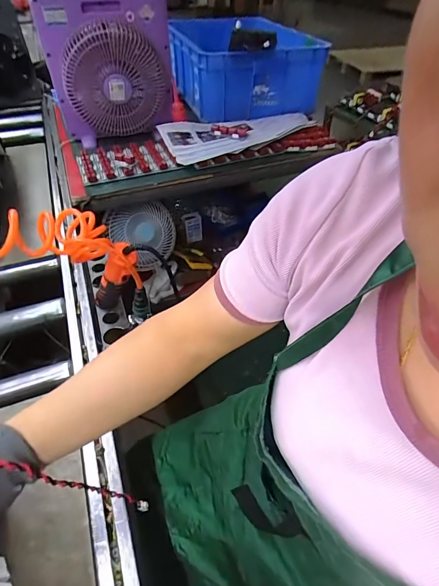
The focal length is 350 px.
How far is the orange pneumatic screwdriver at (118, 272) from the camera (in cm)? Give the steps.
Opposite edges: (126, 242), (105, 310)
True size across the view ~ 11.9 cm
Size in pixels = sqrt((126 - 105)**2 + (310 - 242)**2) = 71 px
Depth = focal length * true size / size in pixels = 350 * 11.9 / 71 = 58.7 cm
